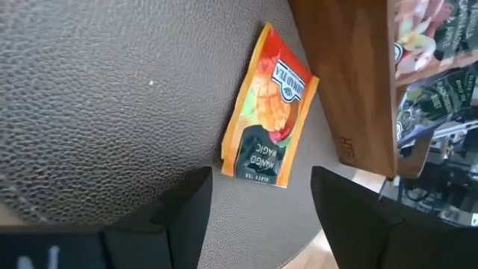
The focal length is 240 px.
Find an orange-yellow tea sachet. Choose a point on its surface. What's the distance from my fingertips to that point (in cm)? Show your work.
Where the fingertips would meet: at (263, 178), depth ≈ 11.0 cm
Orange-yellow tea sachet: at (279, 84), depth ≈ 12.3 cm
Ahead = object depth - fingertip depth = 12.3 - 11.0 = 1.3 cm
Right of the fingertips ≈ 1.0 cm
Down from the fingertips ≈ -4.5 cm
Total distance = √(ahead² + right² + down²) = √(1.3² + 1.0² + (-4.5)²) = 4.8 cm
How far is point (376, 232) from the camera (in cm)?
6.3
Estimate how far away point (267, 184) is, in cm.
14.9
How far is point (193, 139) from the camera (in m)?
0.101
